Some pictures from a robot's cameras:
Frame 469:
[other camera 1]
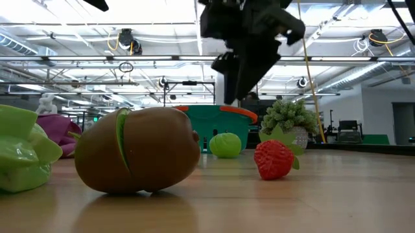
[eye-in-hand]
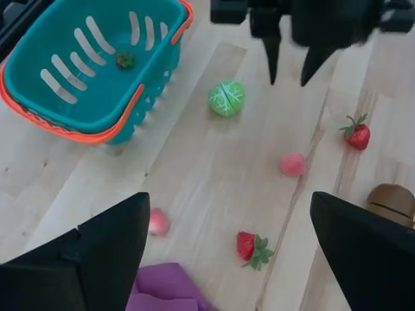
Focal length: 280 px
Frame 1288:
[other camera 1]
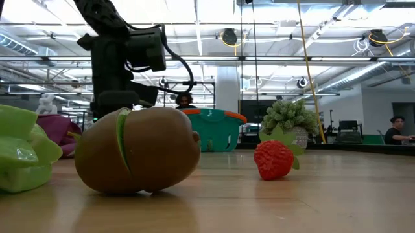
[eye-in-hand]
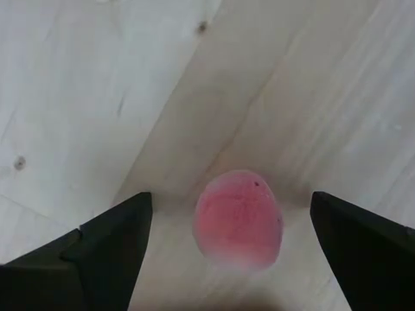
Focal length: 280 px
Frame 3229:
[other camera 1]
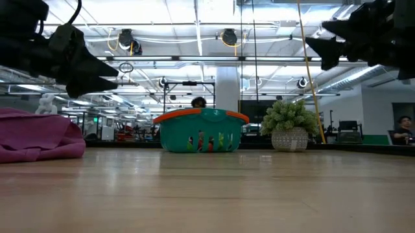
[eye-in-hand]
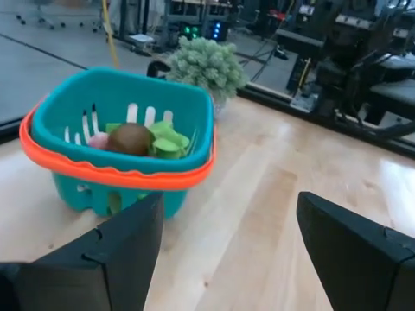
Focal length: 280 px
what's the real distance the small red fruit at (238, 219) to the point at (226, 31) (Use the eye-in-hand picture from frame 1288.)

Around 6.4 centimetres.

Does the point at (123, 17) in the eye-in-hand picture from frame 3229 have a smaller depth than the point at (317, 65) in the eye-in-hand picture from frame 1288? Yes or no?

No.

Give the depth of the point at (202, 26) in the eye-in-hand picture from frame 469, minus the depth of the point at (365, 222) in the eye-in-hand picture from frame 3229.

39.8 centimetres.

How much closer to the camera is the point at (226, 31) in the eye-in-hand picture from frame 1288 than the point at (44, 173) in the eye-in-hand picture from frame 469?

27.5 centimetres.

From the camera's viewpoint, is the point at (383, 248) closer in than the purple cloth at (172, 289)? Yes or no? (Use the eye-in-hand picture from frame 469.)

Yes.

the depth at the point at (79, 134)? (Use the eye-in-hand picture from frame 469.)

Around 30.5 centimetres.

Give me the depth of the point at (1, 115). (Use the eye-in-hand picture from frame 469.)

Around 40.5 centimetres.

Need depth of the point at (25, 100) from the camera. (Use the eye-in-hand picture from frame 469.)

Around 31.1 centimetres.

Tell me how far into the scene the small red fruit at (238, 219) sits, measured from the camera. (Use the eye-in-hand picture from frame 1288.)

Around 8.8 centimetres.

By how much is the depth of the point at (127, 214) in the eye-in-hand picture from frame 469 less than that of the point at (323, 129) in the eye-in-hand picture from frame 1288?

2.1 centimetres.

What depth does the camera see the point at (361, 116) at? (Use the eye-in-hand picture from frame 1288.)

Around 10.5 centimetres.

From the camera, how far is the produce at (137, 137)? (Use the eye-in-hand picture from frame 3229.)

Around 34.7 centimetres.

